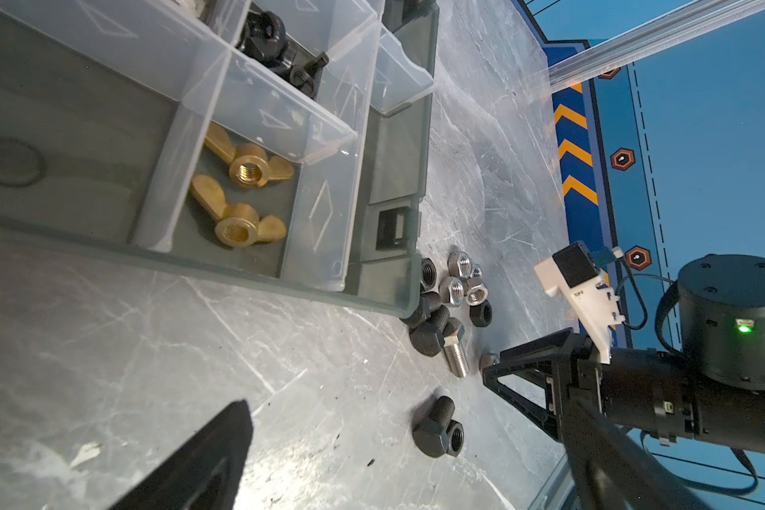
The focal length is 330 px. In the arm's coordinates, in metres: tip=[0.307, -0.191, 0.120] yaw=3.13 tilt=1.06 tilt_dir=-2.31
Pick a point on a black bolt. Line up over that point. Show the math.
Black bolt: pixel (438, 433)
Where the gripper would land: (237, 379)
Offset right in the picture: about 0.141 m
Offset up in the picture: about -0.050 m
Picture right, in the arm's axes = (cos(yaw), sin(yaw)) = (cos(3.13), sin(3.13)) = (-1.000, 0.012)
Picture up, in the arm's axes = (-sin(yaw), cos(yaw)) = (-0.012, -1.000)
Move = offset right * picture right + offset up * picture up = 0.141 * (-1.000, 0.012) + (-0.050) * (-0.012, -1.000) = (-0.140, 0.052) m
New position = tip + move = (0.307, -0.191) + (-0.140, 0.052) = (0.167, -0.139) m
Length of the move = sqrt((-0.140)^2 + 0.052^2) = 0.149 m
Lined up already (within 0.02 m)? 0.149 >= 0.02, so no
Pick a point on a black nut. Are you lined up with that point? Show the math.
Black nut: pixel (480, 312)
Where the gripper would land: (237, 379)
Offset right in the picture: about 0.227 m
Offset up in the picture: about 0.033 m
Picture right, in the arm's axes = (cos(yaw), sin(yaw)) = (cos(3.13), sin(3.13)) = (-1.000, 0.012)
Picture up, in the arm's axes = (-sin(yaw), cos(yaw)) = (-0.012, -1.000)
Move = offset right * picture right + offset up * picture up = 0.227 * (-1.000, 0.012) + 0.033 * (-0.012, -1.000) = (-0.227, -0.030) m
New position = tip + move = (0.307, -0.191) + (-0.227, -0.030) = (0.080, -0.221) m
Length of the move = sqrt((-0.227)^2 + (-0.030)^2) = 0.229 m
Lined up (within 0.02 m)? 0.229 >= 0.02, so no
